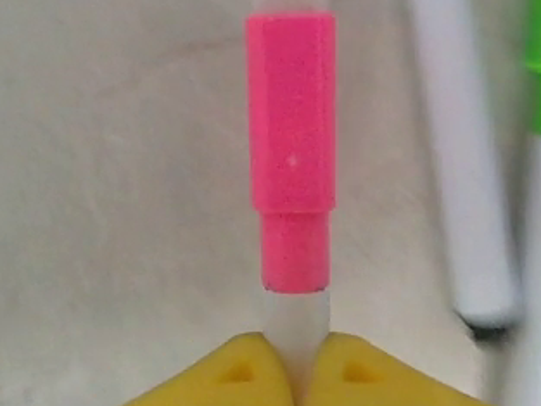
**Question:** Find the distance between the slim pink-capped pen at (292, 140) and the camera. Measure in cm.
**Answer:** about 8.2 centimetres

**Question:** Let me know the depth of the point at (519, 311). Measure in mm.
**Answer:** about 114 millimetres

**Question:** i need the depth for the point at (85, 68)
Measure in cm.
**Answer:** about 10.7 centimetres

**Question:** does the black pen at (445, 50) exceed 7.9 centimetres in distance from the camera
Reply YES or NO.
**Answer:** YES

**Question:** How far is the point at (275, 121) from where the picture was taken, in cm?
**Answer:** about 8.1 centimetres

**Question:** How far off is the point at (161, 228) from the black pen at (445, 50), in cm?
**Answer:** about 5.4 centimetres

